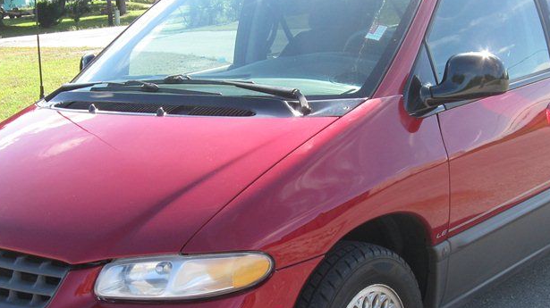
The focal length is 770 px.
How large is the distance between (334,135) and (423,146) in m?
0.44

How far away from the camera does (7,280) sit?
2.38 meters

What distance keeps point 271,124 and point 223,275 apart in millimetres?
682

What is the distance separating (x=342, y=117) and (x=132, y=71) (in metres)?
1.31

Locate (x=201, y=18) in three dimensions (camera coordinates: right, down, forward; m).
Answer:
(-0.37, -0.69, 3.92)

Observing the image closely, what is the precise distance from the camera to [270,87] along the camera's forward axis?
9.72ft

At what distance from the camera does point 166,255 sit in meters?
2.24

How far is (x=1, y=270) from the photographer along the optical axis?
95.0 inches

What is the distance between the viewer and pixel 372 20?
3162 mm

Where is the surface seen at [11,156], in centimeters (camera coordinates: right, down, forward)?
(-100, 1, 291)

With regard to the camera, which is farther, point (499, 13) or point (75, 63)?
point (75, 63)

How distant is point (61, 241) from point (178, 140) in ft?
1.93

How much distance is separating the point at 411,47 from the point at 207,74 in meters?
0.92

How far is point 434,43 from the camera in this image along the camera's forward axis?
10.3 feet

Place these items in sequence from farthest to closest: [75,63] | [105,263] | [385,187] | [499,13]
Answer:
[75,63] > [499,13] > [385,187] > [105,263]

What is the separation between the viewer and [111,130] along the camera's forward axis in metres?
2.92

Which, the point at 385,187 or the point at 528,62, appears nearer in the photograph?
the point at 385,187

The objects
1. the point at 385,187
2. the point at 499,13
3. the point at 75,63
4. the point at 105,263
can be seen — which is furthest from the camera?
the point at 75,63

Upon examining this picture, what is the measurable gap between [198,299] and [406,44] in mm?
1377

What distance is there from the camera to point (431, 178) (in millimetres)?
2883

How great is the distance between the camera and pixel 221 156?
8.39 feet

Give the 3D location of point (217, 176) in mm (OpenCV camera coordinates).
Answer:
(-183, 71, 2454)

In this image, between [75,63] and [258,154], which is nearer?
[258,154]
